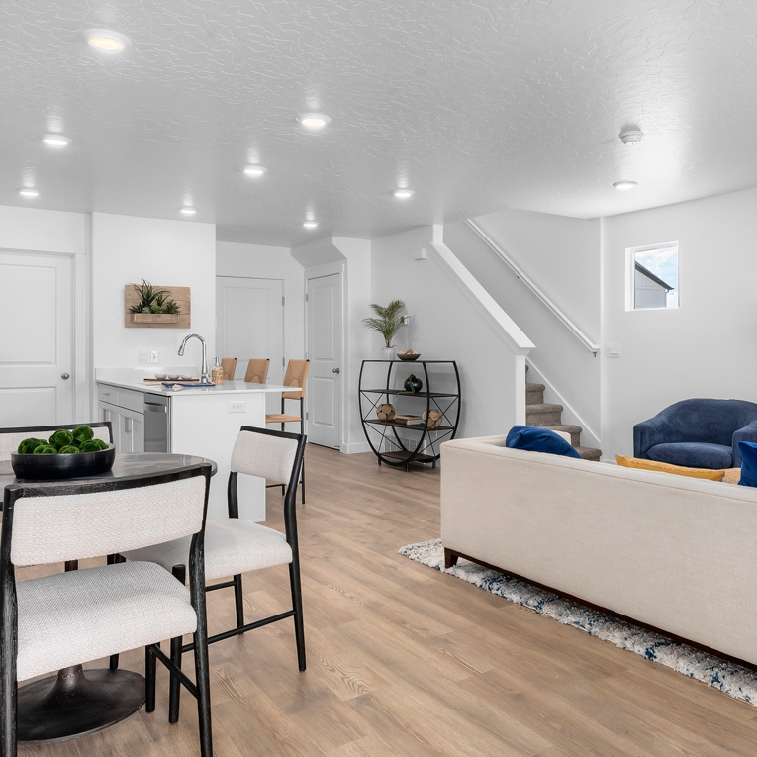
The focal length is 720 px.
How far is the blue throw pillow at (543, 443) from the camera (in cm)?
328.5
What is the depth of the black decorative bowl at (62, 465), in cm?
210.4
